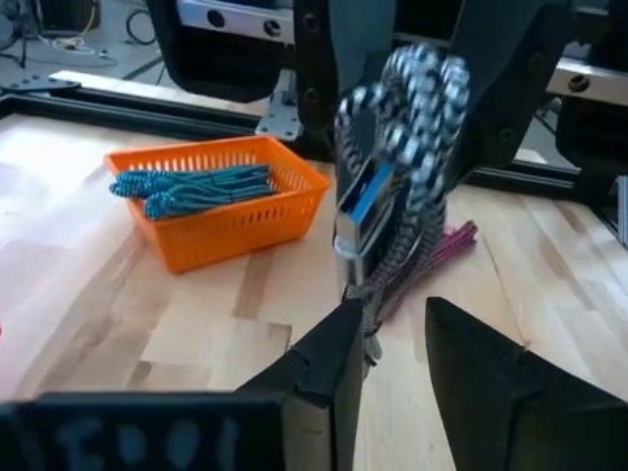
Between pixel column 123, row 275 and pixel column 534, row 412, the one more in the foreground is pixel column 534, row 412.
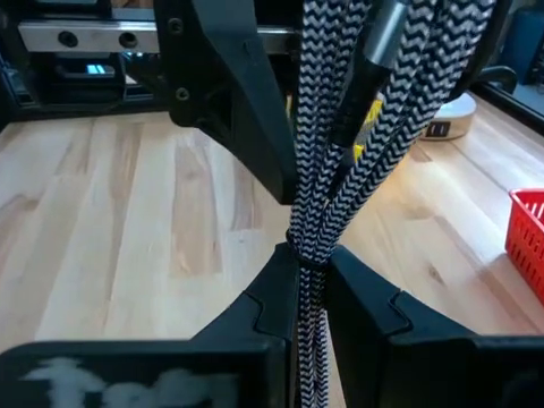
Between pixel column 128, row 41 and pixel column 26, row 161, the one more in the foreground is pixel column 128, row 41.
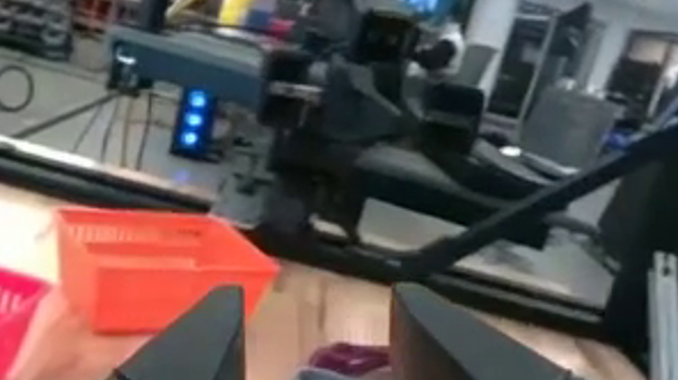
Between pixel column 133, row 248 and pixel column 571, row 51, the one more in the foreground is pixel column 133, row 248.
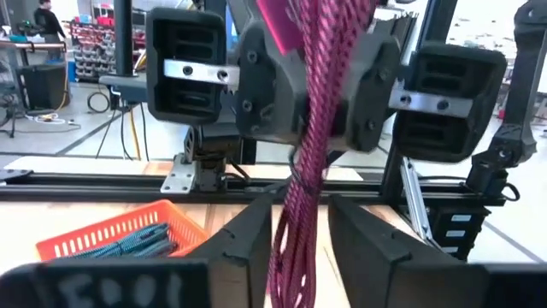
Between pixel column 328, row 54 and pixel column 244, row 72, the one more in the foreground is pixel column 328, row 54.
